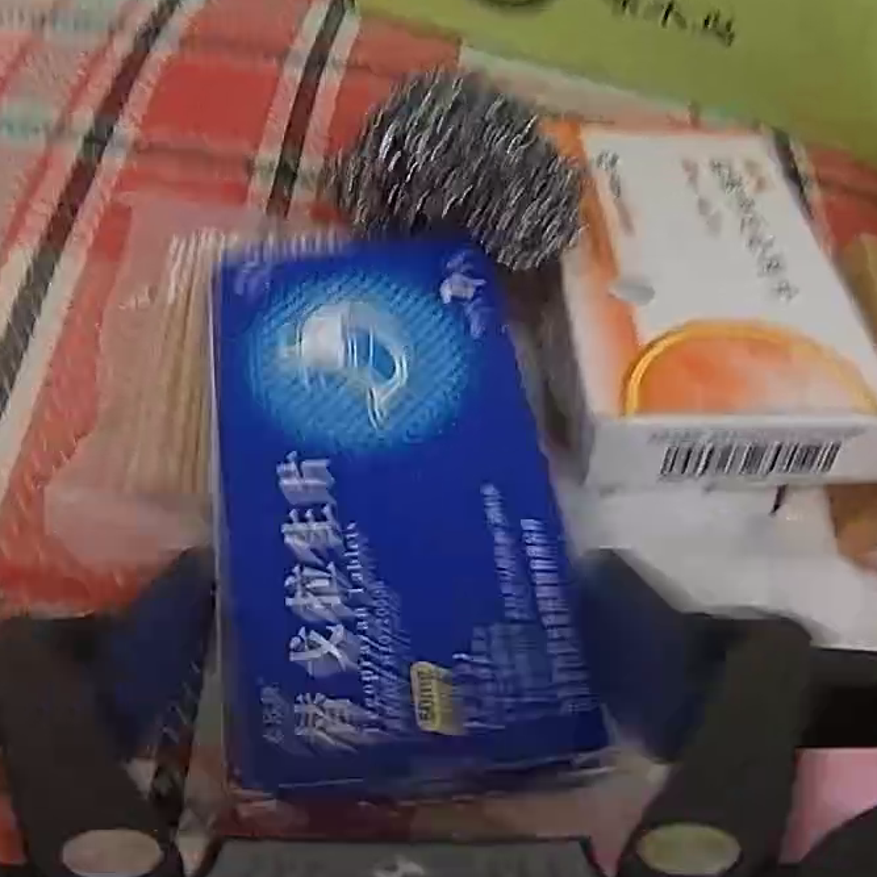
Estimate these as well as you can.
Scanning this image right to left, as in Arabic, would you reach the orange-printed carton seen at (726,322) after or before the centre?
before

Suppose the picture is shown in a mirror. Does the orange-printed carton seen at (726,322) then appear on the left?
yes

